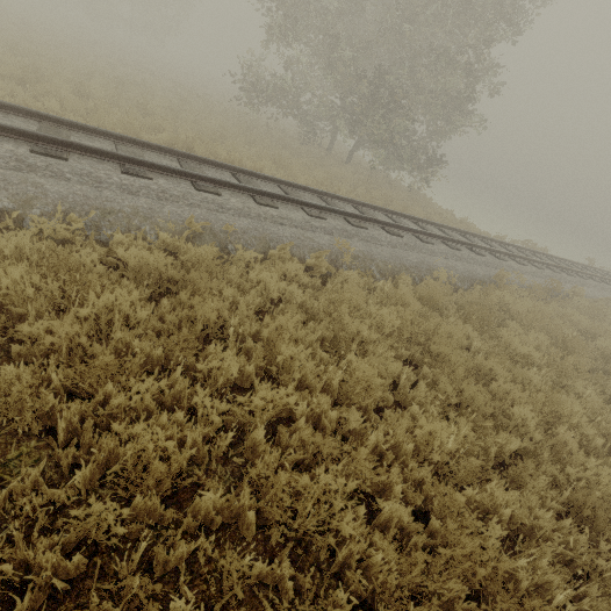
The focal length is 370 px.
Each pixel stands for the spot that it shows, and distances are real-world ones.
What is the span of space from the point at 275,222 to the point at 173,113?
10859 mm

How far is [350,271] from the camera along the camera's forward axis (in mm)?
7790

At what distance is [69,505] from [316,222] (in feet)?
24.7

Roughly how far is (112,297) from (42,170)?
367 cm

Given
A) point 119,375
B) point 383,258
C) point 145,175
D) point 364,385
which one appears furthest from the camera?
point 383,258

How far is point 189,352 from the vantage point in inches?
153

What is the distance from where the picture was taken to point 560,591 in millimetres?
3205

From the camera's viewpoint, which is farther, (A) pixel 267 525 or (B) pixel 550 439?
(B) pixel 550 439

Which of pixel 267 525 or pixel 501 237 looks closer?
pixel 267 525

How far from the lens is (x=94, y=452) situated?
114 inches

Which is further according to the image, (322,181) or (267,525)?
(322,181)

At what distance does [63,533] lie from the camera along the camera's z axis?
2.27 m

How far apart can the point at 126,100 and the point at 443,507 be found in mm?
18041

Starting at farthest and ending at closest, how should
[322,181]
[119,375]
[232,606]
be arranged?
1. [322,181]
2. [119,375]
3. [232,606]

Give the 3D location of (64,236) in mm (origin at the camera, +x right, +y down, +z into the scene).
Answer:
(-3384, -965, 5125)

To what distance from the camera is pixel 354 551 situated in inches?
114

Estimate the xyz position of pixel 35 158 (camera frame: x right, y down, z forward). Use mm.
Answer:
(-4397, -2383, 5972)

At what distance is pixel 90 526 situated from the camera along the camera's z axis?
94.5 inches

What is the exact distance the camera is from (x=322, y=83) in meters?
23.4

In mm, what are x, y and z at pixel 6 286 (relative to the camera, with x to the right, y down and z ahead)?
(-3087, -196, 3730)

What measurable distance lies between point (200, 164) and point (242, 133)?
32.8 ft
